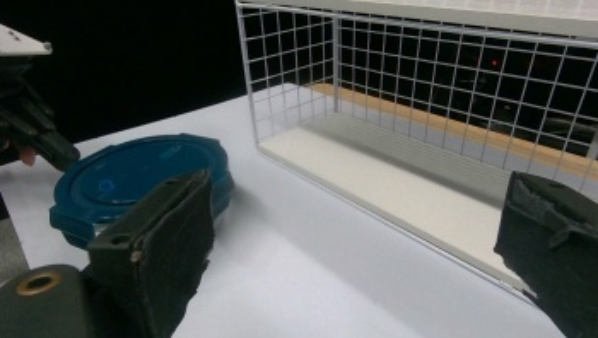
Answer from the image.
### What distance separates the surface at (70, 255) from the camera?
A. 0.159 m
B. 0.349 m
B.

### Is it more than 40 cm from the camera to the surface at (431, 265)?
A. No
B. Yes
A.

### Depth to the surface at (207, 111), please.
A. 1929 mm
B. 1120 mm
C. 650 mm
C.

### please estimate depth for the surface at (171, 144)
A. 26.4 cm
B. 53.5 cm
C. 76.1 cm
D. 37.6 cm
D.

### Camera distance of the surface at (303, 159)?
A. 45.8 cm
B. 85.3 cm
A.

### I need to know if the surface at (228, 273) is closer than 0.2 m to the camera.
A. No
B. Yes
A.

